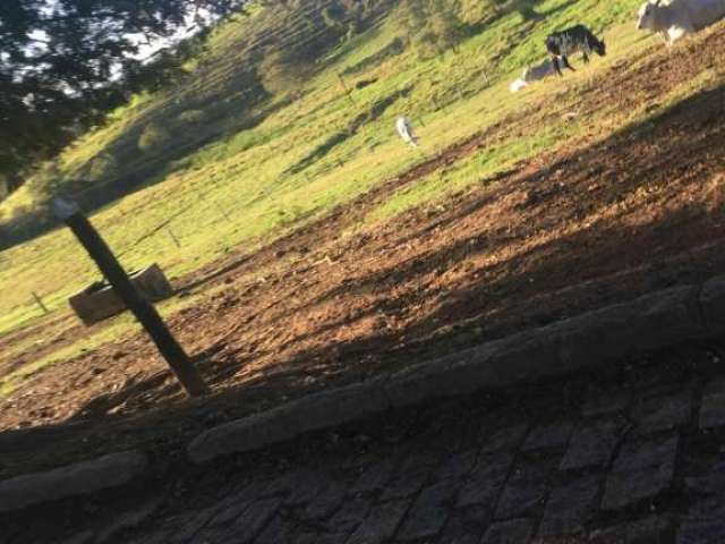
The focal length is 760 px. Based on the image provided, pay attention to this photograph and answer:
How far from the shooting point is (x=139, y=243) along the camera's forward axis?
164 feet

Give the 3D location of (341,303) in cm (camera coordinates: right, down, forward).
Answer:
(-31, 46, 1124)

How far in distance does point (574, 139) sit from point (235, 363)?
7793 millimetres

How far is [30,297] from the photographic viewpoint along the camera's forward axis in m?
49.1

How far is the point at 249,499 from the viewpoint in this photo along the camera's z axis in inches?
194

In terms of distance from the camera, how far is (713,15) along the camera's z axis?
19062mm

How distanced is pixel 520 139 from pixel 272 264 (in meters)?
6.85

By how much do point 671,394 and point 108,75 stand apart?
8960mm

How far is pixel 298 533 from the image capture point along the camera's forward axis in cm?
423

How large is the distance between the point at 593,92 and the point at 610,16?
17499mm

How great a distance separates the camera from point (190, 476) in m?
5.64

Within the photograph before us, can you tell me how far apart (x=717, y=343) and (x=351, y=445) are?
226 centimetres

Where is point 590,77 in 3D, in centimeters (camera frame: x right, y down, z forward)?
(624, -531, 2089)

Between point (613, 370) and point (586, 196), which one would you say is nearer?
point (613, 370)

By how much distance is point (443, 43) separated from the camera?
2199 inches

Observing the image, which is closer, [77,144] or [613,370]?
[613,370]

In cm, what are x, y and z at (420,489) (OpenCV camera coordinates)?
(31, 116, 407)

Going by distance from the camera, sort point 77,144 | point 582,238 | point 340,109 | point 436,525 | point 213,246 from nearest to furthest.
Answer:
point 436,525
point 582,238
point 77,144
point 213,246
point 340,109

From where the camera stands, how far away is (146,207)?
64438 millimetres

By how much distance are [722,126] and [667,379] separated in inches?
277

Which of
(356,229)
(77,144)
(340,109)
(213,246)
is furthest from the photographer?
(340,109)

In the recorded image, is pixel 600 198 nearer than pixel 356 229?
Yes

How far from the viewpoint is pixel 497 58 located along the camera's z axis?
134 ft
